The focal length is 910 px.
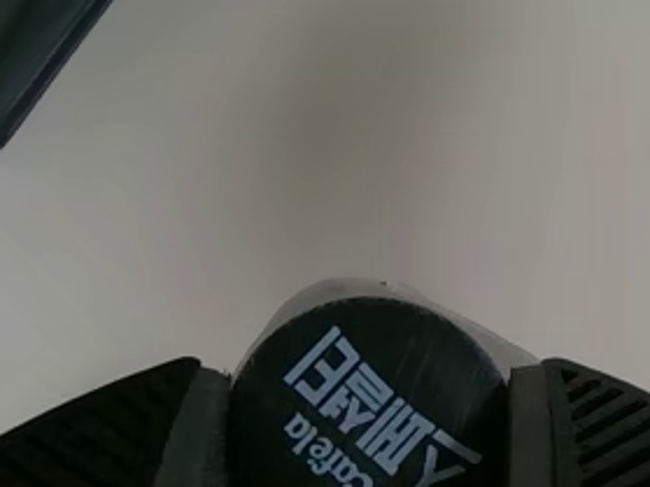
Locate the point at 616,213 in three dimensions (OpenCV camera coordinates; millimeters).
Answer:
(111, -12, 338)

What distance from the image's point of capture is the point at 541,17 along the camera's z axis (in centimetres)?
37.5

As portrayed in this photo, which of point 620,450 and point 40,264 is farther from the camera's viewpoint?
point 40,264

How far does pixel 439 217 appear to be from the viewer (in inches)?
13.63

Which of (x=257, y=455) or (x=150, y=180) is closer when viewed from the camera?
(x=257, y=455)

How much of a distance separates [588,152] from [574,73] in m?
0.036

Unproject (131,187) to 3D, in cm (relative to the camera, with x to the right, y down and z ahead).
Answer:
(-7.4, -2.1, 36.7)

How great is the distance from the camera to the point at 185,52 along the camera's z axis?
15.29 inches

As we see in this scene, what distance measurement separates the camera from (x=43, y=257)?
36.0 cm

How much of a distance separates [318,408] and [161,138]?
10.68 inches

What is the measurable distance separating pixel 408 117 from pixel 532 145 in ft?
0.165

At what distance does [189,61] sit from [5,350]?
13.5 cm

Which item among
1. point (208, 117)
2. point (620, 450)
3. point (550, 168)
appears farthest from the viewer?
point (208, 117)

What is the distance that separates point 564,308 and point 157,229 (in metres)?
0.157

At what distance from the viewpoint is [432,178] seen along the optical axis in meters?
0.353

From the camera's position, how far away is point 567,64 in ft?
1.197

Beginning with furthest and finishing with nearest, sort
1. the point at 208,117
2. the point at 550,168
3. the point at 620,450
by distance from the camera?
the point at 208,117 > the point at 550,168 > the point at 620,450

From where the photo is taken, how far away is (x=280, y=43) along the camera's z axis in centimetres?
38.5

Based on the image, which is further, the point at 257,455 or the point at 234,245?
the point at 234,245

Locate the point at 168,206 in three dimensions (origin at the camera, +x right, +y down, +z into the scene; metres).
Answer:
(-0.059, -0.014, 0.362)

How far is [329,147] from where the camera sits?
0.363 metres

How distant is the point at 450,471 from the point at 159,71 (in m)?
0.300

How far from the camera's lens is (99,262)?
357 mm
